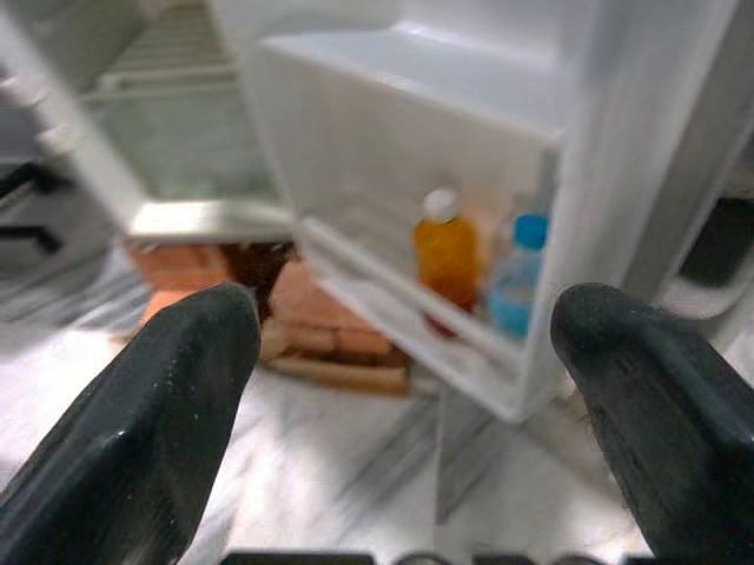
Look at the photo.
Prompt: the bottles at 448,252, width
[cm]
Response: 5.8 centimeters

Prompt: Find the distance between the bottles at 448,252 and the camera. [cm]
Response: 47.3 centimeters

